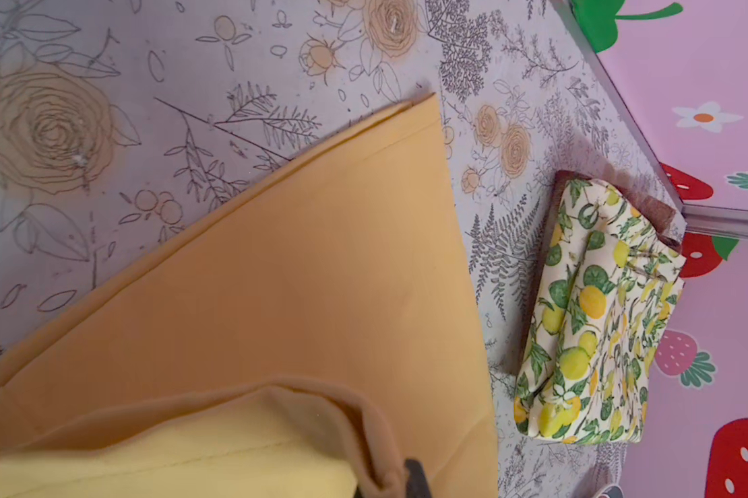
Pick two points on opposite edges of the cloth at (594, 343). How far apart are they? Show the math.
Actual size ≈ 19.0 cm
Opposite edges: (570, 443), (629, 203)
Size in pixels = √((629 - 570)² + (443 - 203)²) = 247 px
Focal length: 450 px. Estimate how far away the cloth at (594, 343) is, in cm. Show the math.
Distance from the camera = focal length · actual size / size in pixels = 450 · 19.0 / 247 = 34.6 cm
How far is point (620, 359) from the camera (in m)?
0.414
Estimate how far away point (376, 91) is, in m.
0.254
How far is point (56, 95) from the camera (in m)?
0.160
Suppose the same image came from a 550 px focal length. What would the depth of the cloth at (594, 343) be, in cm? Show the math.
Distance from the camera = focal length · actual size / size in pixels = 550 · 19.0 / 247 = 42.3 cm
